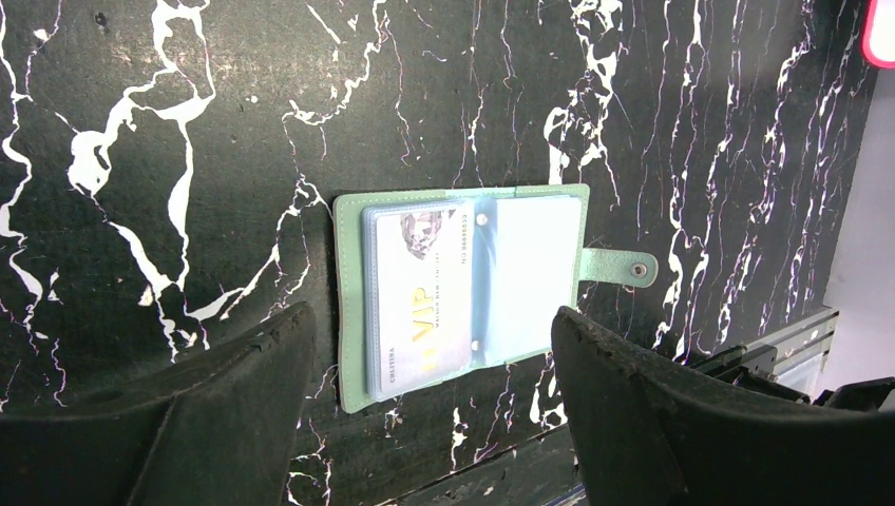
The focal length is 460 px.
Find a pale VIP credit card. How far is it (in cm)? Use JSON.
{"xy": [423, 236], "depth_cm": 21.2}
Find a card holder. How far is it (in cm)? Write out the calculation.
Location: (517, 278)
Endpoints: (490, 188), (500, 364)
Apparent size = √((500 - 490)² + (364 - 188)²) = 176 px
Physical size ≈ 10.0 cm
Distance from the camera = focal length × physical size / apparent size = 460 × 10.0 / 176 = 26.1 cm
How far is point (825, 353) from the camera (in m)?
0.636
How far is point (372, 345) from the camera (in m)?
0.210
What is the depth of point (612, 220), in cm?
30.8
